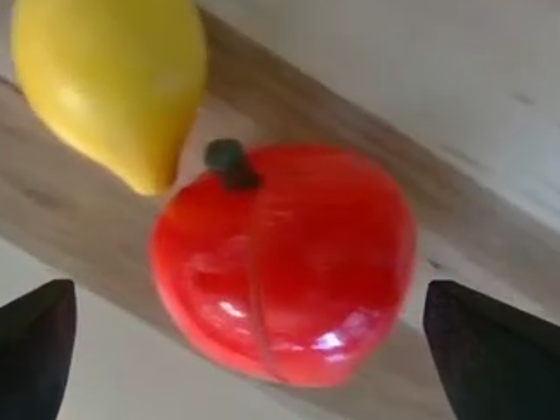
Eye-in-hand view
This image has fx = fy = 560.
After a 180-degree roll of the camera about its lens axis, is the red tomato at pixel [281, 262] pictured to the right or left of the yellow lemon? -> left
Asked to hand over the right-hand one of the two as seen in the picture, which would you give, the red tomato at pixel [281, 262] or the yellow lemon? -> the red tomato
